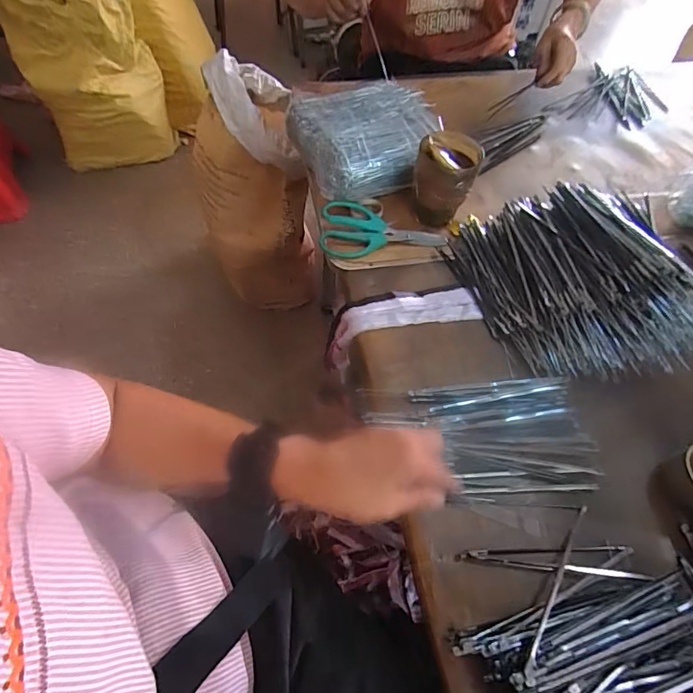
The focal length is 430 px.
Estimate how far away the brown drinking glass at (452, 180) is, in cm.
62.7
